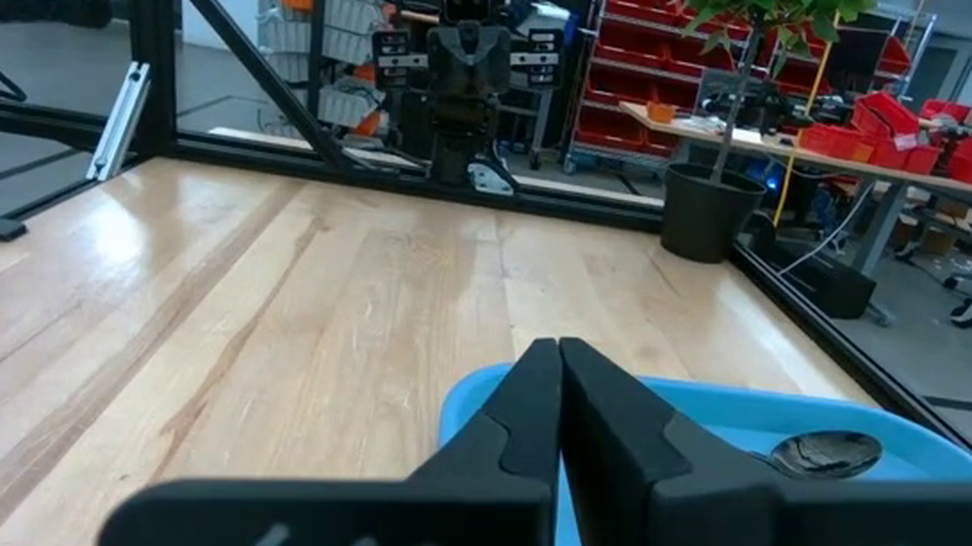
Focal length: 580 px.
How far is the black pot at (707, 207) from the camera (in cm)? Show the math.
Real size ≈ 9.3 cm
Edges: (663, 205), (745, 224)
Apparent size = sqrt((745 - 663)^2 + (224 - 205)^2) = 84 px
Depth = focal length * real size / apparent size = 580 * 9.3 / 84 = 64.2 cm
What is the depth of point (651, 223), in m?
0.741
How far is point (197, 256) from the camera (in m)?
0.467
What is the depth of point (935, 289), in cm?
331.2
